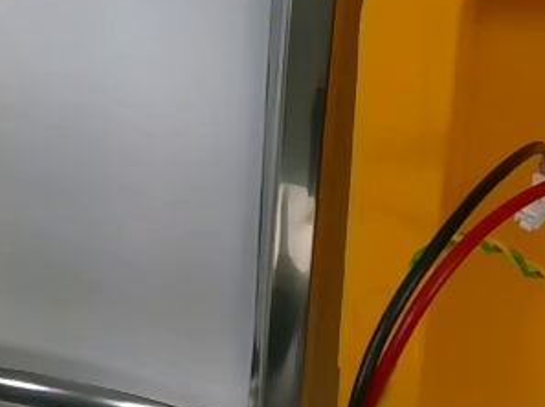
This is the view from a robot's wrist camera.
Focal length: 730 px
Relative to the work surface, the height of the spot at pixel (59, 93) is 0 centimetres.
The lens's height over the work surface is 19 centimetres.
